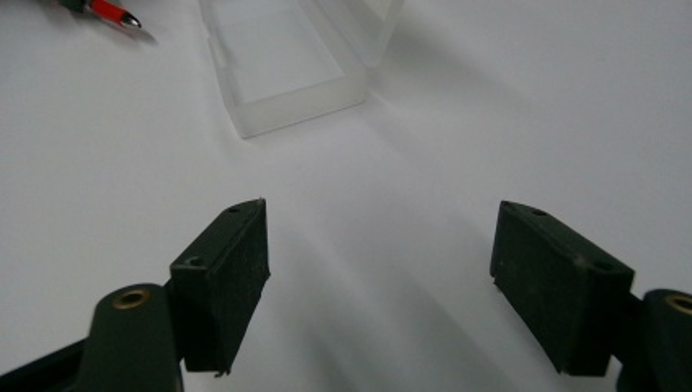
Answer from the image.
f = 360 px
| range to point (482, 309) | 0.118 metres |
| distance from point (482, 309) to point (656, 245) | 0.070 metres |
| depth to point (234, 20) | 0.253 metres |
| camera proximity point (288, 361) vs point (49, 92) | point (288, 361) |
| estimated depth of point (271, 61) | 0.217 metres |
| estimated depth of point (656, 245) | 0.127 metres |
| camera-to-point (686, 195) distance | 0.139 metres |
